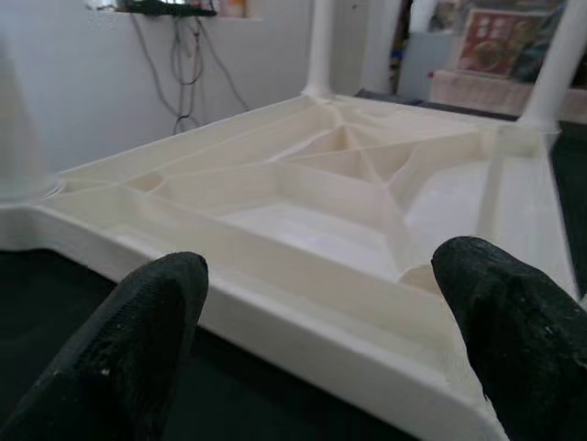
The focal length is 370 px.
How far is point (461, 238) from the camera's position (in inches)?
3.84

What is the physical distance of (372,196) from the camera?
0.252 meters

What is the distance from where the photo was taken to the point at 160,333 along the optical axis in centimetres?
7.3

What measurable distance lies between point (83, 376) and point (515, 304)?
0.251 ft

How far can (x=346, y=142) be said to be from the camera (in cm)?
38.7

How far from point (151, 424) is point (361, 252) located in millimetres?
169

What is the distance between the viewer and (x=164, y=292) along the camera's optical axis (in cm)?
7.6

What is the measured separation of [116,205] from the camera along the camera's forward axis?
8.89 inches

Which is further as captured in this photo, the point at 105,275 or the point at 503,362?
the point at 105,275

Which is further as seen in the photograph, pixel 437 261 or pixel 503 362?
pixel 437 261

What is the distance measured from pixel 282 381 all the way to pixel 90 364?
0.109 m

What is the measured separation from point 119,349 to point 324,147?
1.069 ft

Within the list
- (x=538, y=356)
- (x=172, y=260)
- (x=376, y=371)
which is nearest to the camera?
(x=538, y=356)

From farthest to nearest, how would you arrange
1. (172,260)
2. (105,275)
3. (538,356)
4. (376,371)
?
(105,275), (376,371), (172,260), (538,356)

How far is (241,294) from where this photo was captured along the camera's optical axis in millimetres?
152

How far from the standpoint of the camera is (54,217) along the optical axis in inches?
7.91

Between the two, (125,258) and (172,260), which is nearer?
(172,260)

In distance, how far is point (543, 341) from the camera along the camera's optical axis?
0.063 m

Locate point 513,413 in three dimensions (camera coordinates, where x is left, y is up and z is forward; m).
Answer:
(-0.039, -0.035, 0.066)

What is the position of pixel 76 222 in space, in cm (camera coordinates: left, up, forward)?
(11.4, -0.3, 19.4)

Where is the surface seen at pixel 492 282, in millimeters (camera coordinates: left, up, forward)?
(-40, -13, 74)

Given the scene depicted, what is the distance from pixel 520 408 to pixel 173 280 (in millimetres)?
70

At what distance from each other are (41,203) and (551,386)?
0.240 metres
